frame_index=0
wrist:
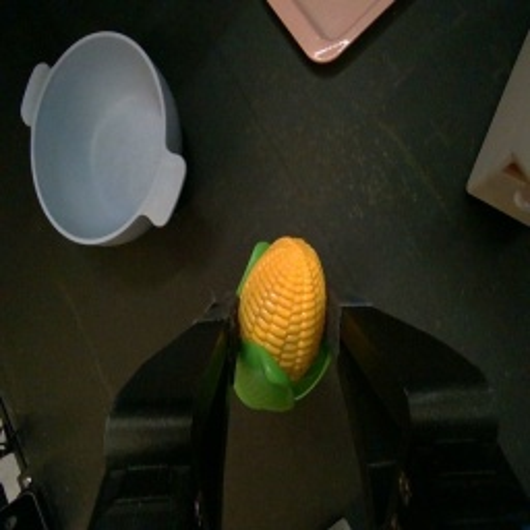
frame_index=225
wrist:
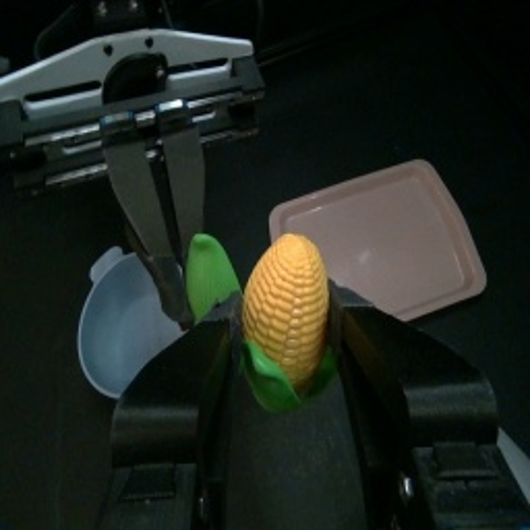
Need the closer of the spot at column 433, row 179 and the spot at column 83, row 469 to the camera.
the spot at column 83, row 469
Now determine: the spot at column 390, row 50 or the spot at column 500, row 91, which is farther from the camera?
the spot at column 390, row 50
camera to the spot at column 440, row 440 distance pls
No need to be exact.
71 mm
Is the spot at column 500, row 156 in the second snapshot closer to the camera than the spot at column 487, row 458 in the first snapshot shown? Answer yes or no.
no
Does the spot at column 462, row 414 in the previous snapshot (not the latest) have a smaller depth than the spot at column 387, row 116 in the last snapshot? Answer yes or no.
yes
